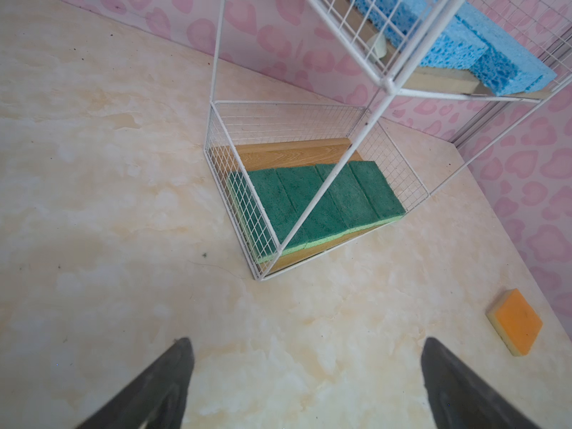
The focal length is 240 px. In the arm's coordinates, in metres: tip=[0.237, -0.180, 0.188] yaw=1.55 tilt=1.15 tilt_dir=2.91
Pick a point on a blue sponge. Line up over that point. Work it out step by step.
Blue sponge: at (508, 69)
Spot straight below the gripper: (220, 383)
Error right in the image: about 0.094 m
Error up in the image: about 0.135 m
Image right, in the arm's axes = (cos(yaw), sin(yaw)) = (cos(1.55), sin(1.55)) = (0.021, 1.000)
Image up, in the arm's axes = (-sin(yaw), cos(yaw)) = (-1.000, 0.021)
Move = error right * image right + error up * image up = 0.094 * (0.021, 1.000) + 0.135 * (-1.000, 0.021) = (-0.133, 0.097) m
New position = tip + move = (0.237, -0.180) + (-0.133, 0.097) = (0.104, -0.083) m
Length of the move = sqrt((-0.133)^2 + 0.097^2) = 0.165 m
Lined up already (within 0.02 m)? 0.165 >= 0.02, so no
